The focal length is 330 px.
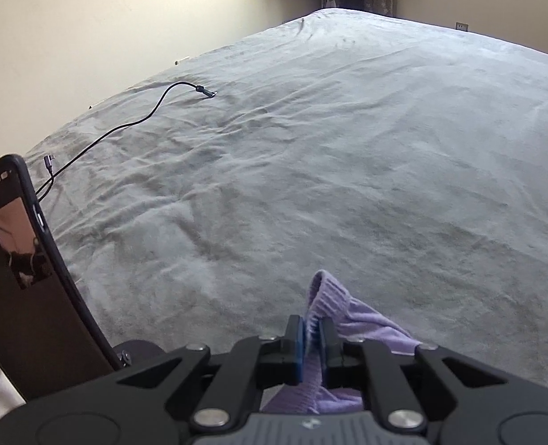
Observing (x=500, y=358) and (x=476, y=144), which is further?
(x=476, y=144)

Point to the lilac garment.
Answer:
(343, 307)

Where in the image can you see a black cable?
[129, 126]

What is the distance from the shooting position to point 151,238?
1.075 ft

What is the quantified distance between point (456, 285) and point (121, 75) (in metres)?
1.579

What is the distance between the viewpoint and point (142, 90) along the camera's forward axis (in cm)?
75.9

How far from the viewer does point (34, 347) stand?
0.129 metres

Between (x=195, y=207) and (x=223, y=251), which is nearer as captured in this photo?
(x=223, y=251)

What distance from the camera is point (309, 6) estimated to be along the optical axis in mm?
2041

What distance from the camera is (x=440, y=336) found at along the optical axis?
199 mm

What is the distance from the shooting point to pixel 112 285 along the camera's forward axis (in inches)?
11.37

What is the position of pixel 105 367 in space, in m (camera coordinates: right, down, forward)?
(-0.088, 0.071, 0.141)

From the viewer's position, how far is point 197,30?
1.538 meters

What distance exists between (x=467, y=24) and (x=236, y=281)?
7.666 ft

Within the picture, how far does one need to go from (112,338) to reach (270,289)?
0.144m

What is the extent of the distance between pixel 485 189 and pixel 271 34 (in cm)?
100.1

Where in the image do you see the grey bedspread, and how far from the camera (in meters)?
(395, 171), 0.344 meters

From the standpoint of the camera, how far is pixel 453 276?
0.766 feet

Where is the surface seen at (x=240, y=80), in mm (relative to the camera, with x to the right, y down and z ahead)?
(-78, -309, 674)

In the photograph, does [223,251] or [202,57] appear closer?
[223,251]
